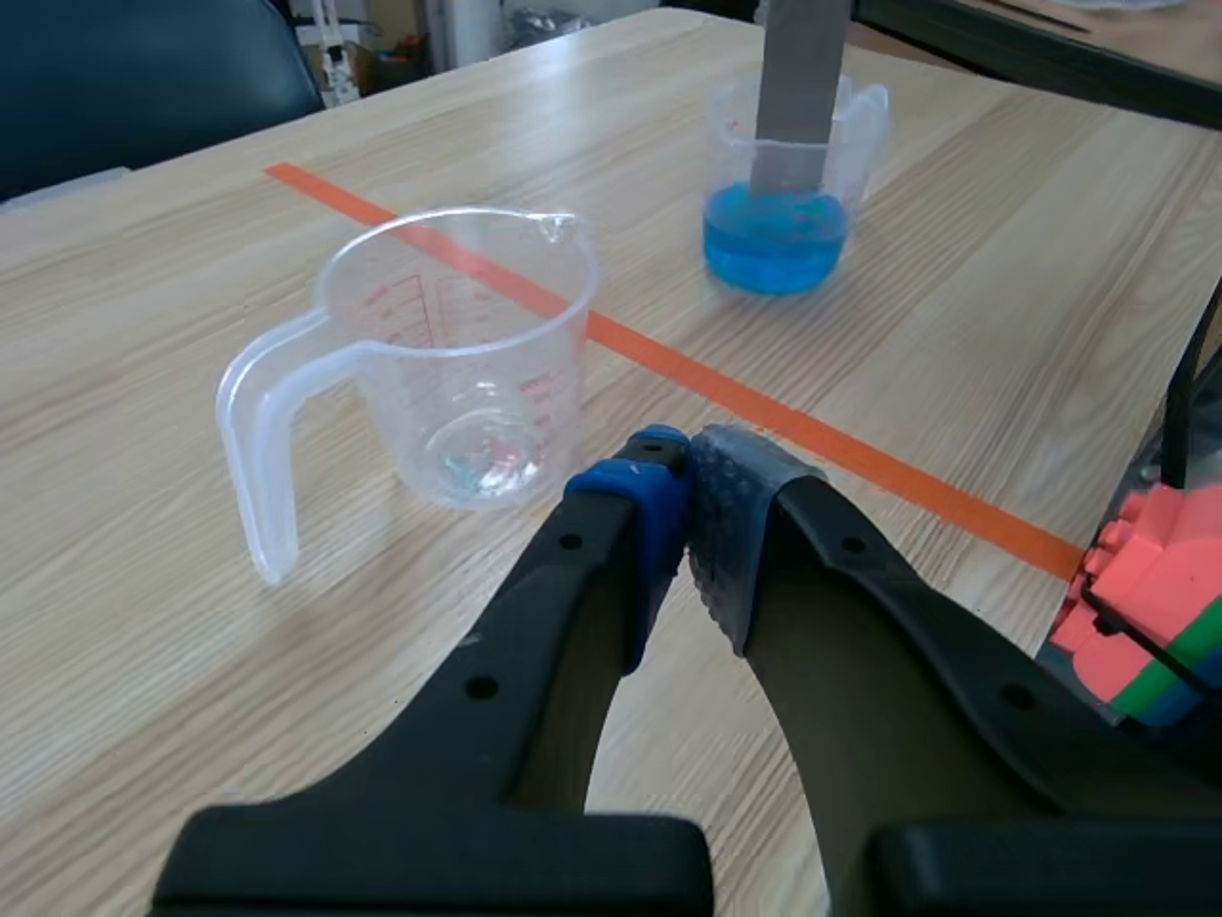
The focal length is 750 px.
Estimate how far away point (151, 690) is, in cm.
23.3
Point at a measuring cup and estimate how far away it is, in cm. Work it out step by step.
Pixel: (451, 310)
Opposite edges: (367, 233), (457, 505)
Size in pixels = sqrt((457 - 367)^2 + (505 - 233)^2) = 287 px
Physical size ≈ 10.4 cm
Depth = focal length * physical size / size in pixels = 750 * 10.4 / 287 = 27.2 cm
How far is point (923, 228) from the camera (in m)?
0.468
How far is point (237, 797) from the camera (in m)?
0.210
